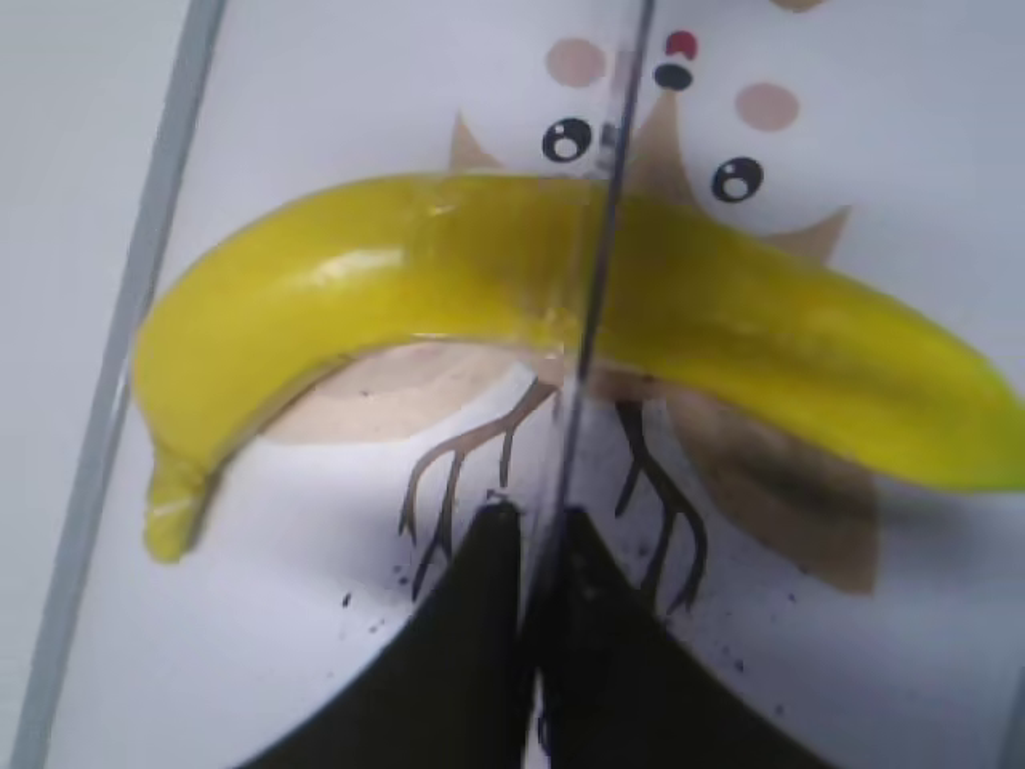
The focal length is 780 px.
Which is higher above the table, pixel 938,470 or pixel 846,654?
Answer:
pixel 938,470
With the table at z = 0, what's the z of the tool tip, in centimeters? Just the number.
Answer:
5.9
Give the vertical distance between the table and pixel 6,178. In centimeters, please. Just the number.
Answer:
0.0
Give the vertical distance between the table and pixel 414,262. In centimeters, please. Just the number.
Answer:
3.3
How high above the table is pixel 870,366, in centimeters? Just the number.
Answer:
2.9
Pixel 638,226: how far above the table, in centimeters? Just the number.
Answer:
3.1
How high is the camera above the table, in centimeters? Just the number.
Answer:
17.8
